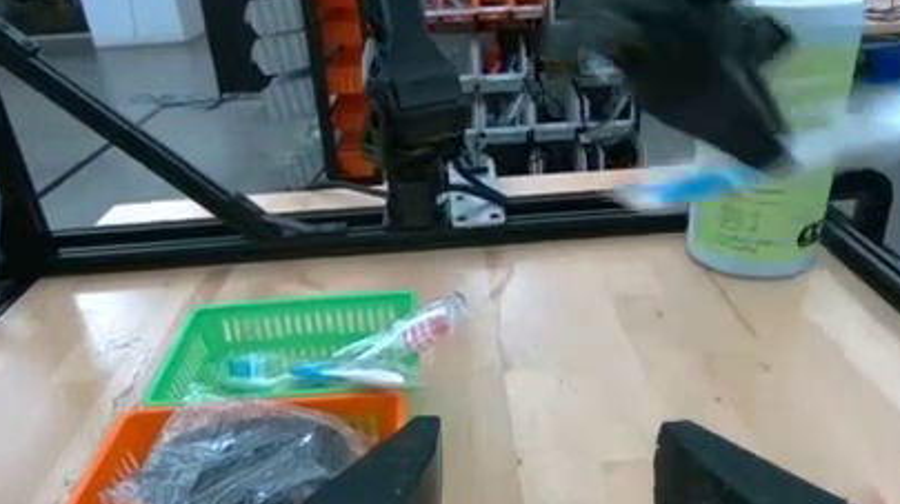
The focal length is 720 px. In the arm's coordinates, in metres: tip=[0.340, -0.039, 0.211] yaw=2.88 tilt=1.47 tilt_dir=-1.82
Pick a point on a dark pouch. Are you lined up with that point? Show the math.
Dark pouch: at (238, 462)
Where the gripper would land if lowered straight down: below the image
Error right in the image ≈ -0.128 m
Error up in the image ≈ 0.177 m
Image right, in the arm's axes = (cos(yaw), sin(yaw)) = (cos(2.88), sin(2.88)) = (-0.966, 0.259)
Image up, in the arm's axes = (-sin(yaw), cos(yaw)) = (-0.259, -0.966)
Move = error right × image right + error up × image up = -0.128 × (-0.966, 0.259) + 0.177 × (-0.259, -0.966) = (0.078, -0.204) m
Goal = tip + move = (0.340, -0.039) + (0.078, -0.204) = (0.418, -0.243) m
Length of the move = √(0.078² + (-0.204)²) = 0.218 m
Lined up (within 0.02 m)? 0.218 ≥ 0.02, so no
